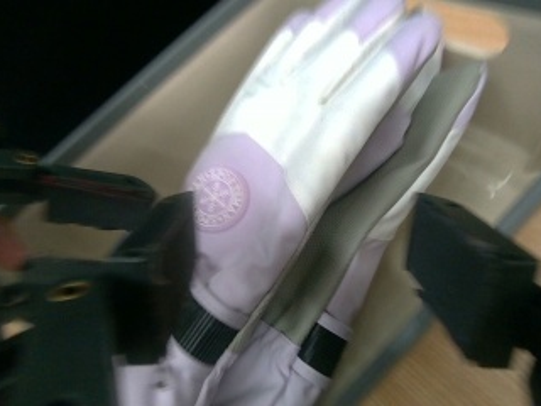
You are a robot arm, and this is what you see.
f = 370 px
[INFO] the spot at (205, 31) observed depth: 21.7cm
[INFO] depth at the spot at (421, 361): 17.1cm
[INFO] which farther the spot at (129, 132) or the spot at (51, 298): The spot at (129, 132)
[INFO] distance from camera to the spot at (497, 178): 19.8cm
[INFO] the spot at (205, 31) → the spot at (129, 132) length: 7.5cm
